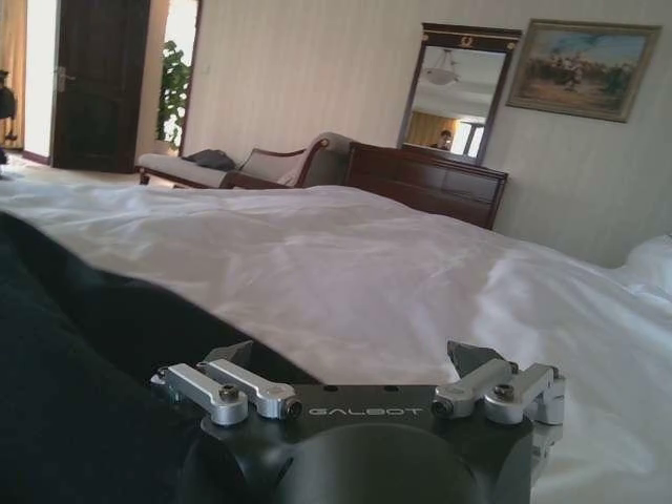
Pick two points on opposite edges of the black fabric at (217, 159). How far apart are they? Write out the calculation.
True size ≈ 38.3 cm
Edge pixels: (193, 154), (234, 163)
Size in pixels = sqrt((234 - 193)^2 + (163 - 154)^2) = 42 px
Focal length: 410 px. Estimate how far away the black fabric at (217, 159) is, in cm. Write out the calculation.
Distance from the camera = focal length * true size / size in pixels = 410 * 38.3 / 42 = 373.9 cm
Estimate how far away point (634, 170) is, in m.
2.81
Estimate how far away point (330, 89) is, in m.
3.64
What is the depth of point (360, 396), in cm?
13.7
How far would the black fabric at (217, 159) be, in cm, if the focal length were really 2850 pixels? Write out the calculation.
Distance from the camera = focal length * true size / size in pixels = 2850 * 38.3 / 42 = 2598.9 cm
